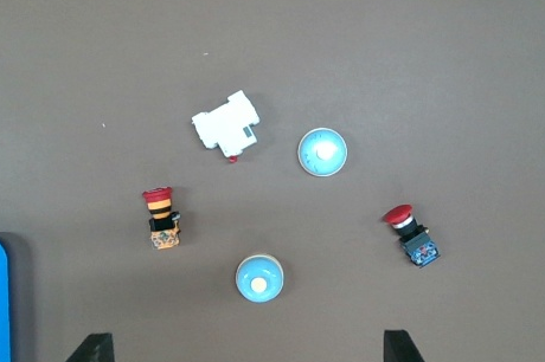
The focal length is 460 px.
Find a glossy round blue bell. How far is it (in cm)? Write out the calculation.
Position in the image: (321, 150)
Edge pixels: (297, 152), (346, 152)
Size in pixels = 346 - 297 = 49 px
Actual size ≈ 6.2 cm
Depth = focal length × actual size / size in pixels = 460 × 6.2 / 49 = 58.2 cm
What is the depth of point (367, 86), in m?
0.61
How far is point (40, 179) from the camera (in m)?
0.62
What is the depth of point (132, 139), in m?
0.61
